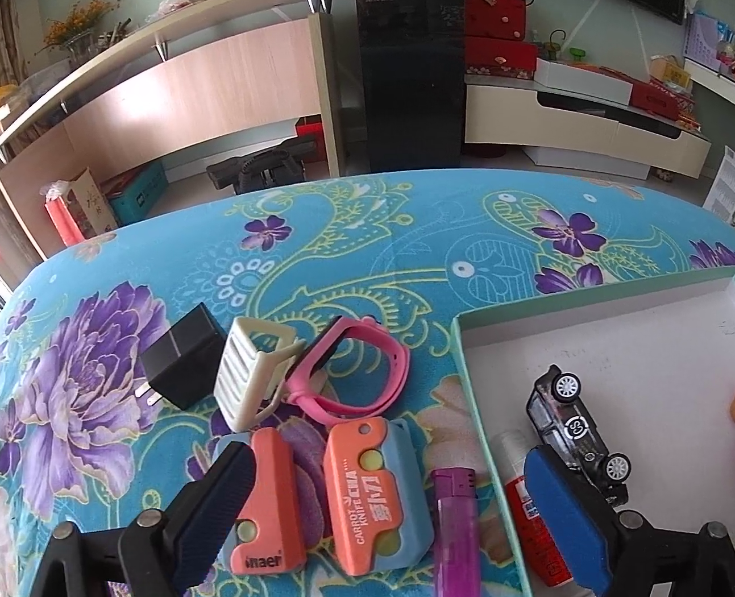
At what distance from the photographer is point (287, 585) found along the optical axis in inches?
4.48

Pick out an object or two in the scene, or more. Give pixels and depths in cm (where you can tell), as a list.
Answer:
- cream ribbed clip [250,368]: 14.3 cm
- black toy car [580,430]: 11.8 cm
- black plug adapter [184,357]: 16.2 cm
- purple lighter [456,547]: 11.3 cm
- red-labelled bottle [535,518]
- pink wristband [350,368]: 19.2 cm

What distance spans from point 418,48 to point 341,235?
95.9 cm

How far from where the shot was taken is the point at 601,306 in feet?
0.595

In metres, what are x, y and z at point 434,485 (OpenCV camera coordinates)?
(0.029, 0.082, 0.136)

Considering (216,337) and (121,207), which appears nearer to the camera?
(216,337)

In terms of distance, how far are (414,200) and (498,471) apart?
0.719 ft

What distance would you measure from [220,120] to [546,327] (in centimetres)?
137.9

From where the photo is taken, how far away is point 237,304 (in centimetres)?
22.8

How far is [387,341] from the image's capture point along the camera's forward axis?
7.21 inches

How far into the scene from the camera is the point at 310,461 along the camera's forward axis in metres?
0.159

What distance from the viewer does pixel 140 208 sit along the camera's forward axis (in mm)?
1264

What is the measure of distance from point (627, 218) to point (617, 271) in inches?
3.47

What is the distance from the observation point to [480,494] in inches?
5.30

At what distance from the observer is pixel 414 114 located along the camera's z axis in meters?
1.034

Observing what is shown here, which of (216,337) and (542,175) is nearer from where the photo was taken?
(216,337)

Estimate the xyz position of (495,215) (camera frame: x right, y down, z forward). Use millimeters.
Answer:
(102, -69, 264)

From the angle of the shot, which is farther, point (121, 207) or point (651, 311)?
point (121, 207)
